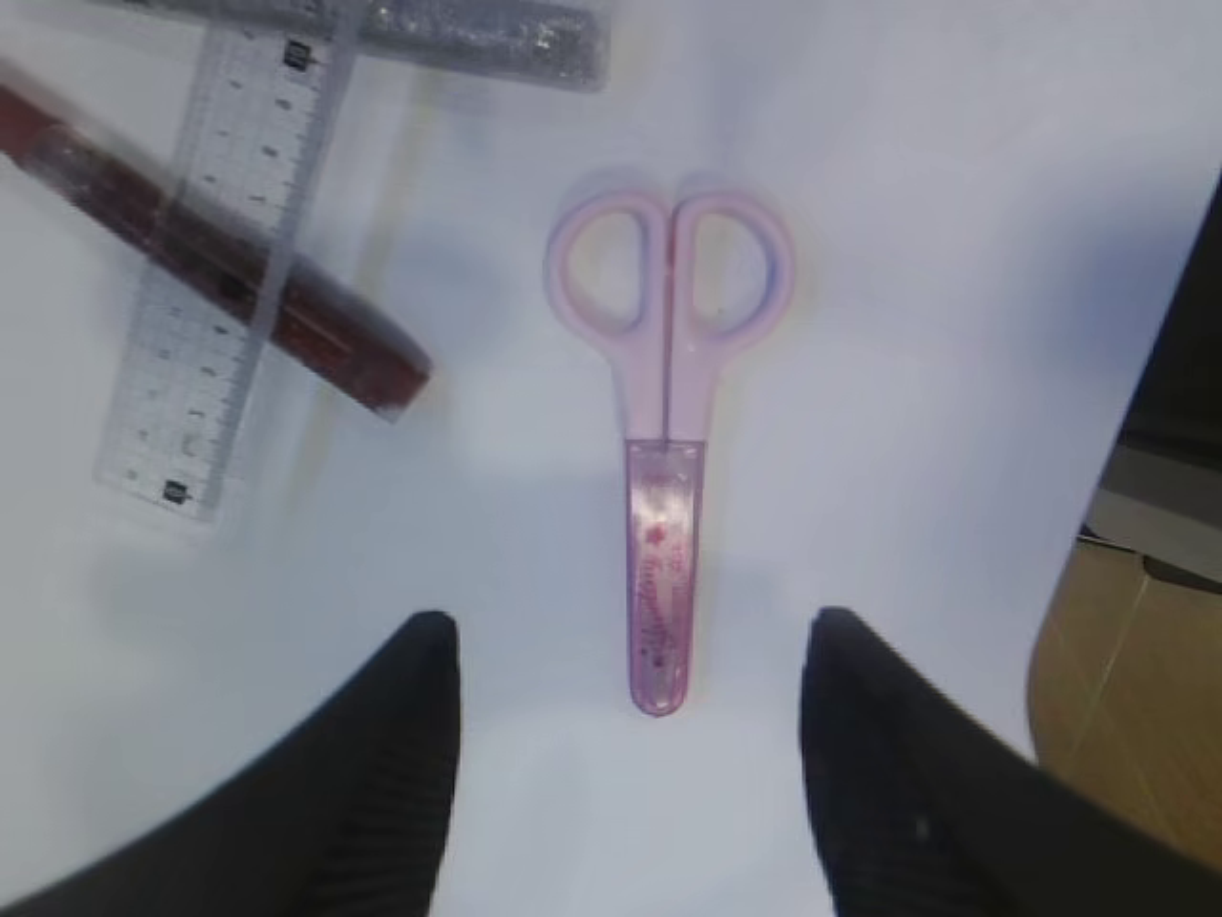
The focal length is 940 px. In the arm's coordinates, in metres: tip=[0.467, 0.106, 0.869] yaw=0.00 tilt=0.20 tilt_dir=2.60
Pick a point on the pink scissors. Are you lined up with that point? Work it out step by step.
Pink scissors: at (665, 449)
Going straight down, the gripper lands at: (695, 459)
Error right in the picture: about -0.007 m
Error up in the picture: about 0.002 m
Picture right, in the arm's axes = (cos(yaw), sin(yaw)) = (cos(0.00), sin(0.00)) = (1.000, 0.000)
Picture up, in the arm's axes = (-sin(yaw), cos(yaw)) = (0.000, 1.000)
Move = error right * picture right + error up * picture up = -0.007 * (1.000, 0.000) + 0.002 * (0.000, 1.000) = (-0.007, 0.002) m
New position = tip + move = (0.467, 0.106) + (-0.007, 0.002) = (0.460, 0.108) m
Distance to move = sqrt((-0.007)^2 + 0.002^2) = 0.007 m
Lined up (within 0.02 m)? 0.007 < 0.02, so yes
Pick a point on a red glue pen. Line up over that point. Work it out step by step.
Red glue pen: at (209, 258)
Going straight down, the gripper lands at: (695, 459)
Error right in the picture: about -0.109 m
Error up in the picture: about 0.042 m
Picture right, in the arm's axes = (cos(yaw), sin(yaw)) = (cos(0.00), sin(0.00)) = (1.000, 0.000)
Picture up, in the arm's axes = (-sin(yaw), cos(yaw)) = (0.000, 1.000)
Move = error right * picture right + error up * picture up = -0.109 * (1.000, 0.000) + 0.042 * (0.000, 1.000) = (-0.109, 0.042) m
New position = tip + move = (0.467, 0.106) + (-0.109, 0.042) = (0.358, 0.148) m
Distance to move = sqrt((-0.109)^2 + 0.042^2) = 0.117 m
Already lined up (within 0.02 m)? 0.117 >= 0.02, so no
